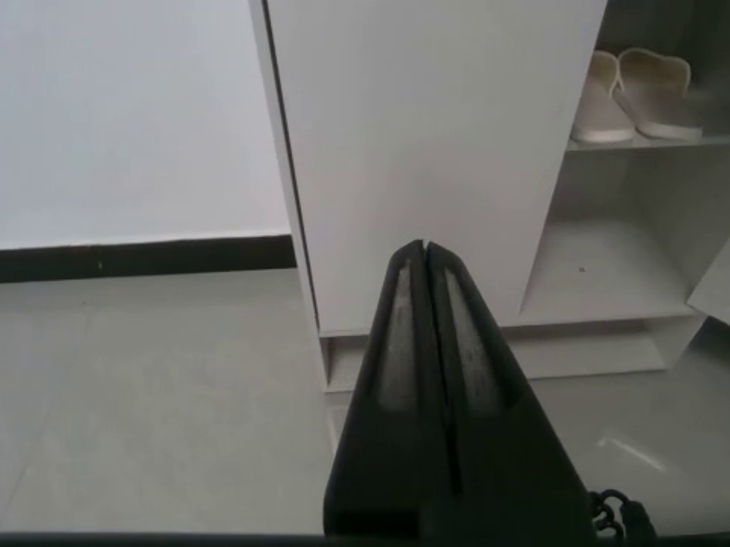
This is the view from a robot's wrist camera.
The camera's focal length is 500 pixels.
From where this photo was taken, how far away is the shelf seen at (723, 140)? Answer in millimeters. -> 519
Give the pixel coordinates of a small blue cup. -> not in frame
